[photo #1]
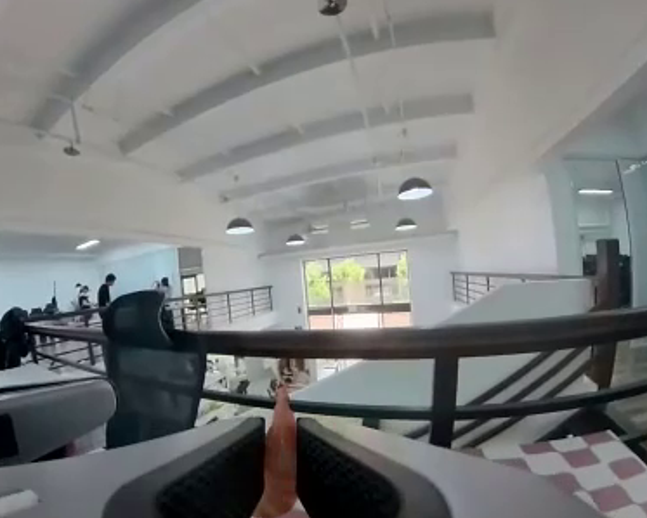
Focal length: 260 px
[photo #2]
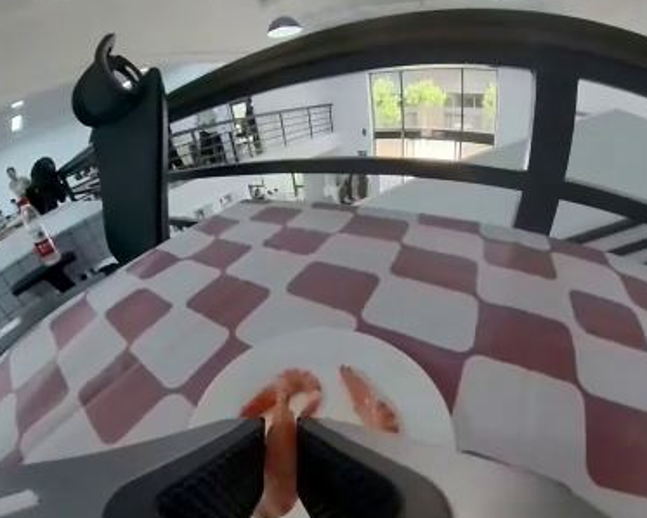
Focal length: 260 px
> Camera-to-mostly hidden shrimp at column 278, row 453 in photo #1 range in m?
about 0.09 meters
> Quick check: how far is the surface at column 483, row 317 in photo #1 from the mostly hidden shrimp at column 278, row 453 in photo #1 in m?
about 2.12 meters
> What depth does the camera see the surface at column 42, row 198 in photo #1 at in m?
about 2.46 meters
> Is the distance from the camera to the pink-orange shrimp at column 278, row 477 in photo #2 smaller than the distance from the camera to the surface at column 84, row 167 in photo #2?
yes
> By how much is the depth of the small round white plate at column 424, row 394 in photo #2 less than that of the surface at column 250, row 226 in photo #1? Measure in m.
4.45 meters
